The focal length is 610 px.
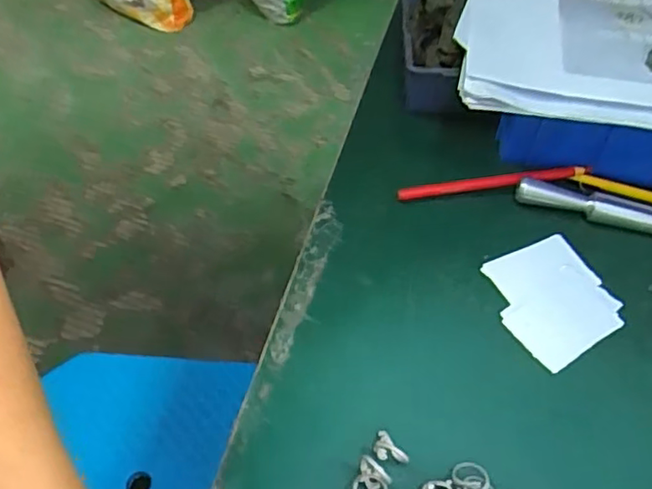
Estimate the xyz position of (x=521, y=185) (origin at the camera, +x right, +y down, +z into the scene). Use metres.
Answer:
(0.162, -0.049, 0.503)

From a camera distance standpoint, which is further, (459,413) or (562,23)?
(562,23)

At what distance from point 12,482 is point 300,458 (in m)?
0.183

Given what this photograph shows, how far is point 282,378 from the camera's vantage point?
0.417 metres

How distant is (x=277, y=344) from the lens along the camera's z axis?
0.432 m

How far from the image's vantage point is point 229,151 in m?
1.615

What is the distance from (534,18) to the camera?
1.589 feet

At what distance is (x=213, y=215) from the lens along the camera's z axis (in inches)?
57.43

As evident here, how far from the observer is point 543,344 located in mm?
433

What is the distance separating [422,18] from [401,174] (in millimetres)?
151

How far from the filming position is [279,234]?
139.6 centimetres

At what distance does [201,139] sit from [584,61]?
130.0 cm

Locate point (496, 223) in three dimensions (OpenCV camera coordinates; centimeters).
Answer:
(13.9, -1.7, 49.7)

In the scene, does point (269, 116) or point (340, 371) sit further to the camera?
point (269, 116)

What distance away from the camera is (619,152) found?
49.8cm

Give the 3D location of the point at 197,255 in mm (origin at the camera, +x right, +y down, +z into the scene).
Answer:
(-288, 25, 1363)

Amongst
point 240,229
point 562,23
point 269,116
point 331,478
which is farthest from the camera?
point 269,116

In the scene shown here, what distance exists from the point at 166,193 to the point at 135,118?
1.101ft

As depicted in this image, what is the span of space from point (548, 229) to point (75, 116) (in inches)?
60.73

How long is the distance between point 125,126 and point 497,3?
1400mm

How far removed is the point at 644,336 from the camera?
0.441m

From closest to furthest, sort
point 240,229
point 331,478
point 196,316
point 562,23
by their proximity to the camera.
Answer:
1. point 331,478
2. point 562,23
3. point 196,316
4. point 240,229
